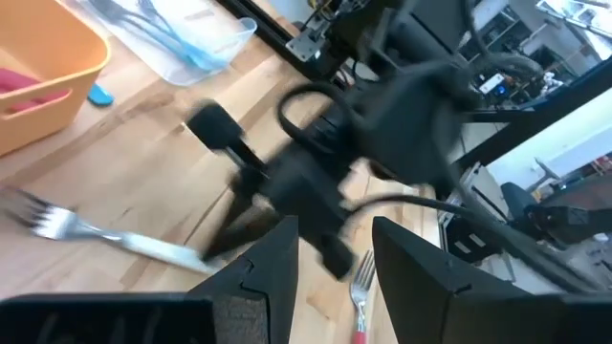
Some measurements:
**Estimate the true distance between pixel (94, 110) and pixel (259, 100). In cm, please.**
22.6 cm

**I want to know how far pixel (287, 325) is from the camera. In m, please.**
0.081 m

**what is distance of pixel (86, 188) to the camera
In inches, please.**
9.9 in

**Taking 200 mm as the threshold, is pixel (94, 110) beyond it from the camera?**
yes

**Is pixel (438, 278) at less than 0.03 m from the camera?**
no

